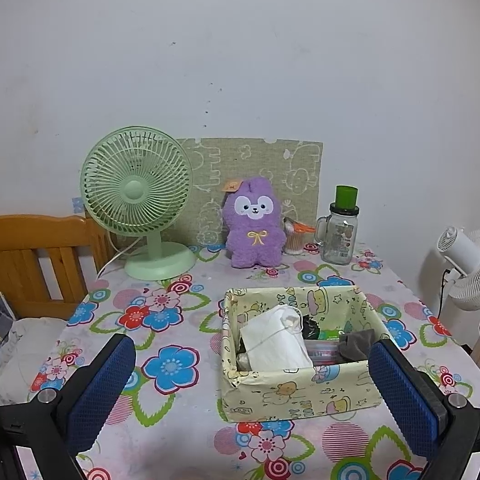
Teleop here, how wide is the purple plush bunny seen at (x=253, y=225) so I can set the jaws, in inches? Just about 4.9 inches.
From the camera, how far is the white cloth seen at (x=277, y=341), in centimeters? Somewhere near 28.6 centimeters.
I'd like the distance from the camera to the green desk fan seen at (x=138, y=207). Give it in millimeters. Estimated at 468 millimeters.
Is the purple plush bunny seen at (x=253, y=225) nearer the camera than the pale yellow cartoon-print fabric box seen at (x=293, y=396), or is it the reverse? That would be the pale yellow cartoon-print fabric box.
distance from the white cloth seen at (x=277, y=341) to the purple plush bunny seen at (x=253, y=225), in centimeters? That's roughly 37.2 centimeters.
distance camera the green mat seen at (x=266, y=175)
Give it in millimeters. It's 694 millimeters away.
